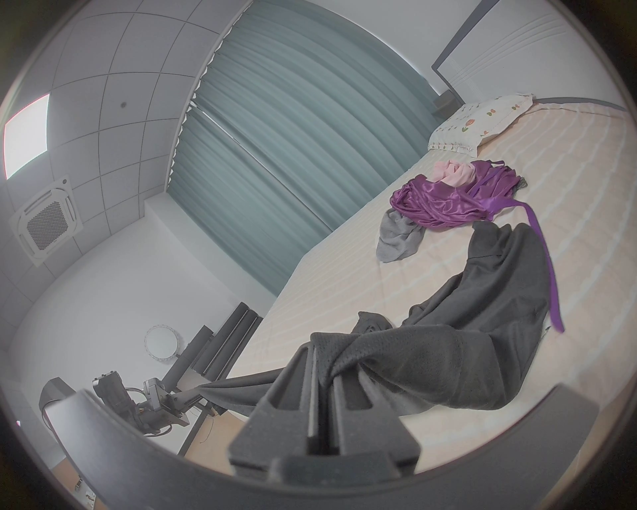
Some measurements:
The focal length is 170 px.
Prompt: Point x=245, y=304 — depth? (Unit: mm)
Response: 2561 mm.

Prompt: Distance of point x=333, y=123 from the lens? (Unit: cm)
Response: 132.4 cm.

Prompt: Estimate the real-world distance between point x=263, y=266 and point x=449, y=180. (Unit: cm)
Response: 256.7 cm.

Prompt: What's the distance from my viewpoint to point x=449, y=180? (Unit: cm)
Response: 38.2 cm.

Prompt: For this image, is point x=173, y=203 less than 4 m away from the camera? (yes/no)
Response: Yes.

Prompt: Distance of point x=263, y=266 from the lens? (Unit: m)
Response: 2.610 m.

